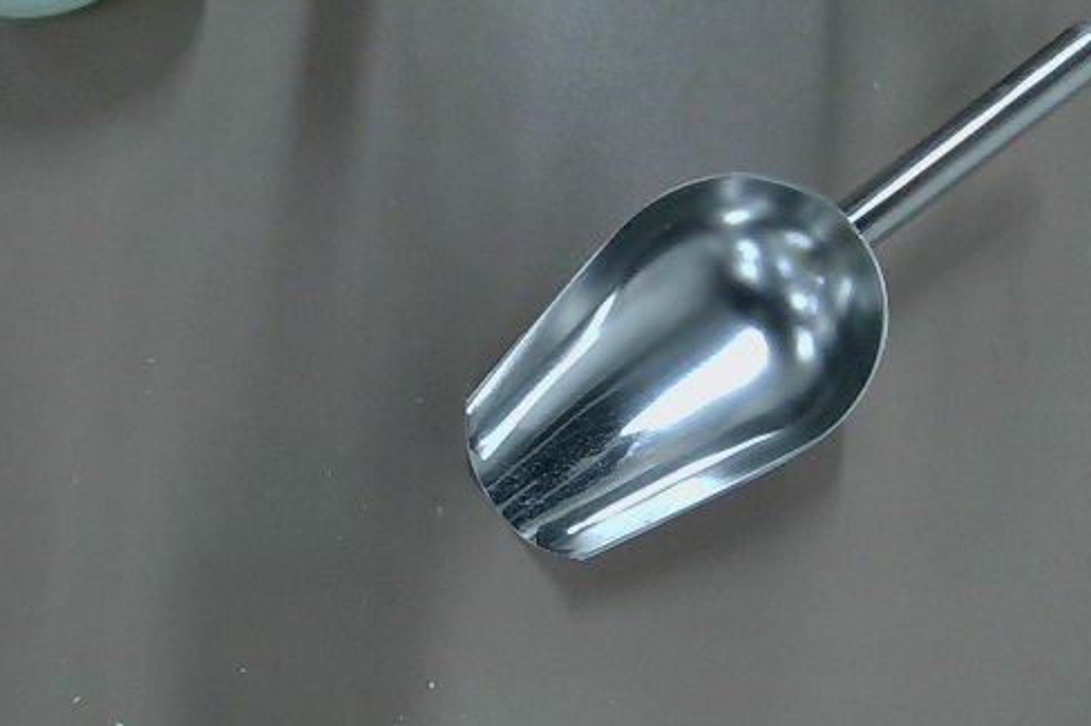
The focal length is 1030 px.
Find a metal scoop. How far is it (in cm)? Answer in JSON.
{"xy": [712, 342], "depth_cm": 35.2}
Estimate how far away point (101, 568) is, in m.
0.391
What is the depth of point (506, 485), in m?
0.371
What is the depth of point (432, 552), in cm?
38.0
